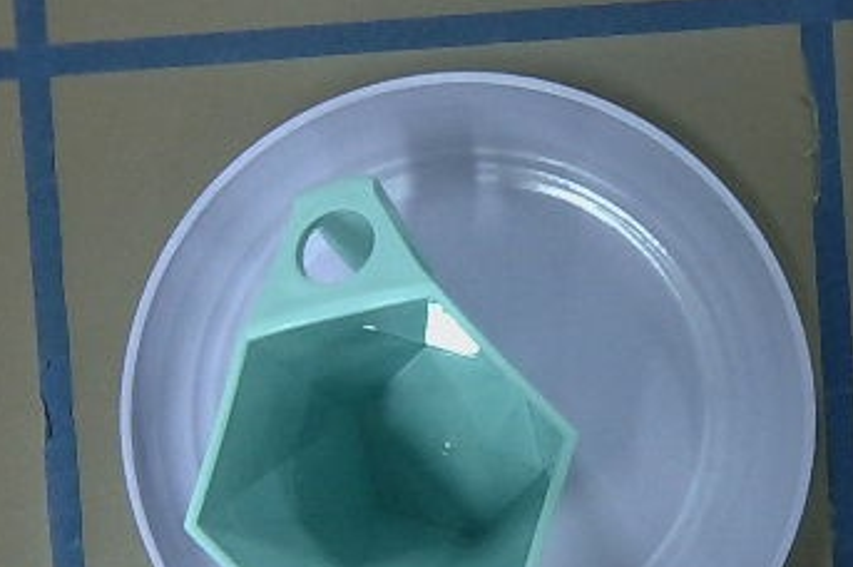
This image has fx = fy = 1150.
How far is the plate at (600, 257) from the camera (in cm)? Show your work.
Actual span ≈ 20.1 cm
Edge pixels: (120, 417), (814, 417)
Apparent span = 814 − 120 = 694 px
Distance from the camera = focal length × actual span / apparent span = 1150 × 20.1 / 694 = 33.3 cm
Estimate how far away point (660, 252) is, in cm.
34.3
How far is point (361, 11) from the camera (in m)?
0.355
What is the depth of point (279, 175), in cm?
33.5
